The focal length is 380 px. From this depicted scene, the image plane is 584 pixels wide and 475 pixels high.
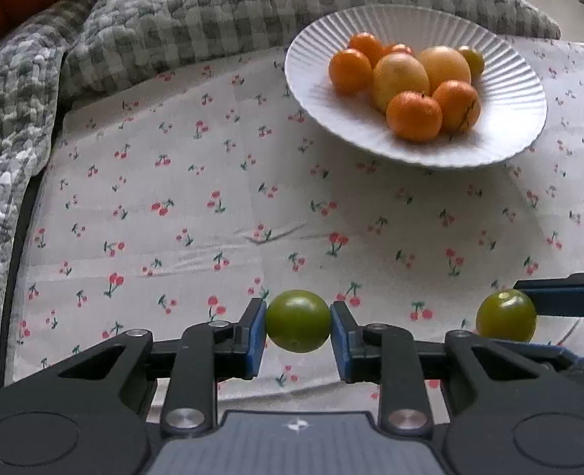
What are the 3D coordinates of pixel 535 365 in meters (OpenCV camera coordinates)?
(0.058, 0.031, 0.073)

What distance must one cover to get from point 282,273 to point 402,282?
2.90 inches

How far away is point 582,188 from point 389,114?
187 millimetres

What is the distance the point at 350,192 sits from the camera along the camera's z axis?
0.26 m

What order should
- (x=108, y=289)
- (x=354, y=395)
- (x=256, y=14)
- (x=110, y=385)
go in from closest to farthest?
(x=110, y=385) → (x=354, y=395) → (x=108, y=289) → (x=256, y=14)

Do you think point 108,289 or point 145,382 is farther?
point 108,289

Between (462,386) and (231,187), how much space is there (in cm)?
22.1

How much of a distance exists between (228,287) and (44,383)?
0.17m

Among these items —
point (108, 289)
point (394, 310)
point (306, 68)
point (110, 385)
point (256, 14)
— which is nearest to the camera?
point (110, 385)

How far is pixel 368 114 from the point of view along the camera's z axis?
10.55 inches

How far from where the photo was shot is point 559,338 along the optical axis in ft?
0.62

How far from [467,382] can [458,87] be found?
223 mm

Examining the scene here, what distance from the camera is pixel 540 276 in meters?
0.21

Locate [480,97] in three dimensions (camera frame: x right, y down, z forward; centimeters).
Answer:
(15.9, -11.6, 27.3)

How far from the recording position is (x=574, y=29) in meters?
1.05

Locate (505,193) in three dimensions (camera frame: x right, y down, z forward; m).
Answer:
(0.158, -0.031, 0.245)

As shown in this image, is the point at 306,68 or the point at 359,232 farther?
the point at 306,68

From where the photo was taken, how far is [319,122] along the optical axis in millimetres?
233

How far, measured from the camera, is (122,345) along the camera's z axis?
8.9cm

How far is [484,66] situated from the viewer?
10.58 inches

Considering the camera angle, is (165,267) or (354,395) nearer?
(354,395)

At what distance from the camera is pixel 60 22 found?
355 mm

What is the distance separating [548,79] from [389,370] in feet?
1.35
